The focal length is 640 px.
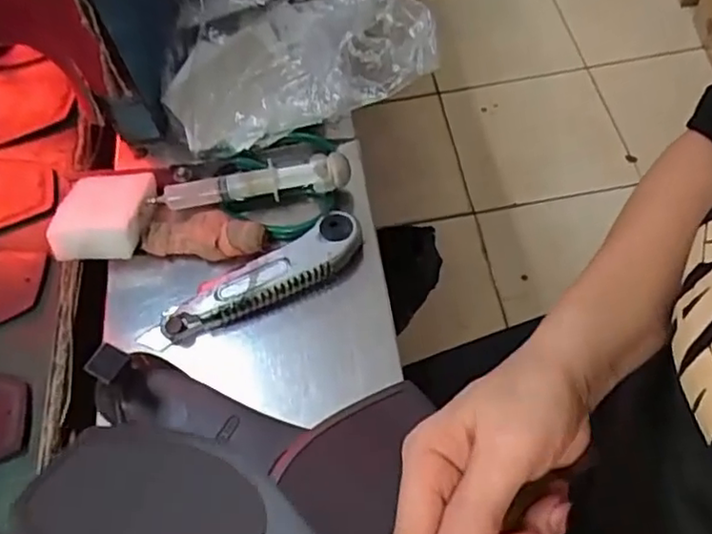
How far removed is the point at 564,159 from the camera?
1754 millimetres

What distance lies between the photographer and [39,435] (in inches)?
17.26

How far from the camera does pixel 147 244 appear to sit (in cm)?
48.3

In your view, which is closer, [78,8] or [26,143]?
[78,8]

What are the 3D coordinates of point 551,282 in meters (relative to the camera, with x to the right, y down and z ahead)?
(0.420, 0.034, 1.361)

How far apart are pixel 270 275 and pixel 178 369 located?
0.280 feet

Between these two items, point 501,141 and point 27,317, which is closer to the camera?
point 27,317

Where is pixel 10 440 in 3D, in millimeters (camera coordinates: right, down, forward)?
(-226, 113, 436)

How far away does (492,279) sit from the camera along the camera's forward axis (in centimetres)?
138.9

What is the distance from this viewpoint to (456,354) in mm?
500

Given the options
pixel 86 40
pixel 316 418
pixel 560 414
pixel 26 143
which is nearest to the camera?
pixel 560 414

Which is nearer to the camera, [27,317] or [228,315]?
[228,315]

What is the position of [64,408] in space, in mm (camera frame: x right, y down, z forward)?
(-198, 97, 451)

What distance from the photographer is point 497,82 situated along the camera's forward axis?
1716mm

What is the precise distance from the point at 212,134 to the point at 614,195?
3.833 ft

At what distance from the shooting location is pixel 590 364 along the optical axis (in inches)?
11.81

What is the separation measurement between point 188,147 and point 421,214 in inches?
38.38

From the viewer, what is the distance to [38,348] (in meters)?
0.474

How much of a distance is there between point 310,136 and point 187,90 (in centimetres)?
11.1

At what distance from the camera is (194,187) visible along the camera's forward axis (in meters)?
0.486

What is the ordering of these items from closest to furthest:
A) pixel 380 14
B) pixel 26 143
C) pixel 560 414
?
pixel 560 414
pixel 380 14
pixel 26 143

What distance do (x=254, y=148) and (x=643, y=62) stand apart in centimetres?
151.6

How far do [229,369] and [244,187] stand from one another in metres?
0.138
